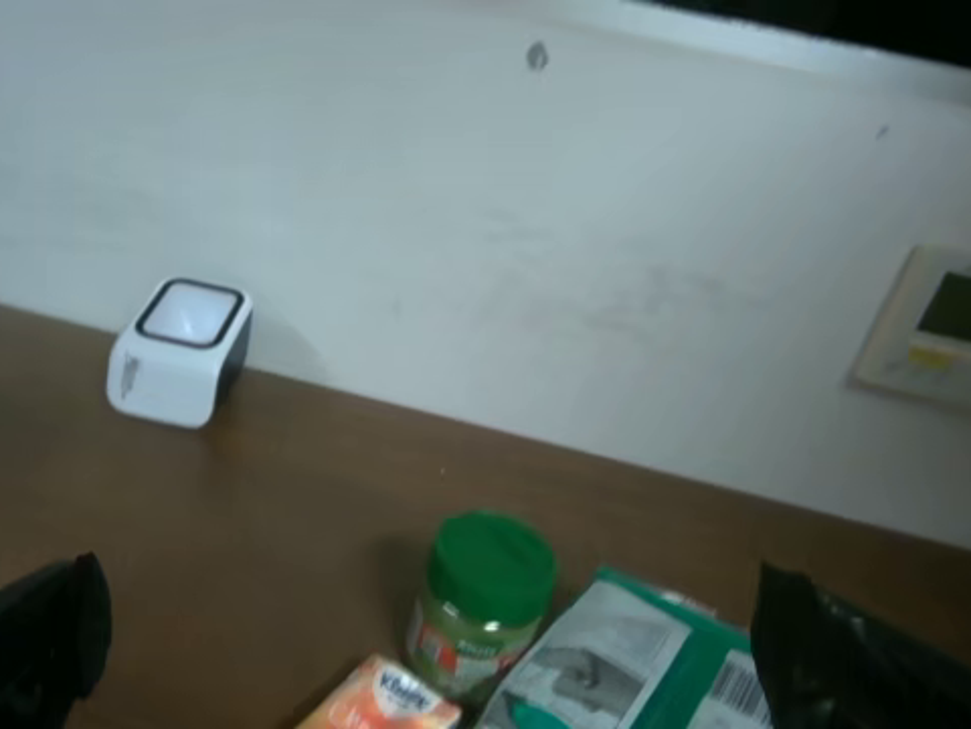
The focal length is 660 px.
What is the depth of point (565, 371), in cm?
62.6
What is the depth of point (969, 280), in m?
0.543
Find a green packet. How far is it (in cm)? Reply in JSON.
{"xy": [636, 665], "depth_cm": 33.0}
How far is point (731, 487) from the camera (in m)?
0.645
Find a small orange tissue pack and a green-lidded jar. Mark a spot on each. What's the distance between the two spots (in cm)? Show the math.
Small orange tissue pack: at (379, 699), depth ≈ 31.6 cm
Green-lidded jar: at (492, 565), depth ≈ 33.2 cm
Offset across the image ≈ 8.2 cm
Depth offset = 33.2 - 31.6 = 1.6 cm
Total distance = sqrt(offset across the image^2 + depth offset^2) = sqrt(8.2^2 + 1.6^2) = 8.4 cm
